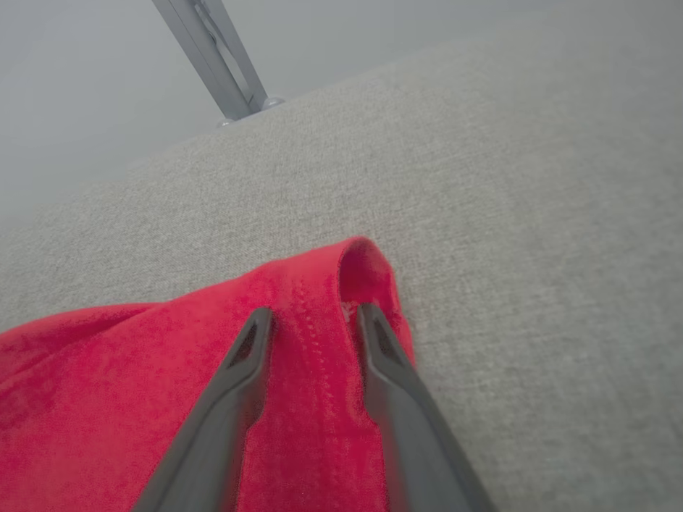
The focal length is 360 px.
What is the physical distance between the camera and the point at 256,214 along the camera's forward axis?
15.2 centimetres

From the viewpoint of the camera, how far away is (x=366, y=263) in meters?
0.099

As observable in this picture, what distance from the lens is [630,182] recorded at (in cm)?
11.0

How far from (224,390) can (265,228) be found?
0.086m

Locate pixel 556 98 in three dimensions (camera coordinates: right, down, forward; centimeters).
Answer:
(8.2, -6.0, 14.1)

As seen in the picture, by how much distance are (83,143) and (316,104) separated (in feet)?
1.506

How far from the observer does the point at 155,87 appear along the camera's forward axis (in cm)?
43.1

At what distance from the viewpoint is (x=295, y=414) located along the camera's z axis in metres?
0.087

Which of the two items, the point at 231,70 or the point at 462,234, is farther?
the point at 231,70

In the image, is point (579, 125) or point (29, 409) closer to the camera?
point (29, 409)

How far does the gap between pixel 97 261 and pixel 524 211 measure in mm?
187

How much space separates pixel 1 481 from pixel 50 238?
0.503ft

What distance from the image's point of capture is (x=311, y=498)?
77mm

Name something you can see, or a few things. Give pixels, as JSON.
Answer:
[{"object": "raised red hem", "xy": [353, 263]}]

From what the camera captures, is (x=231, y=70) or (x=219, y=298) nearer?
(x=219, y=298)

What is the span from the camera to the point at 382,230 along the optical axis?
12.5cm

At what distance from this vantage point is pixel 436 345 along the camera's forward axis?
0.096m

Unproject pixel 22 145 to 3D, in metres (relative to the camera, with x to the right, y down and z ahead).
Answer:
(-0.463, -0.160, 0.466)
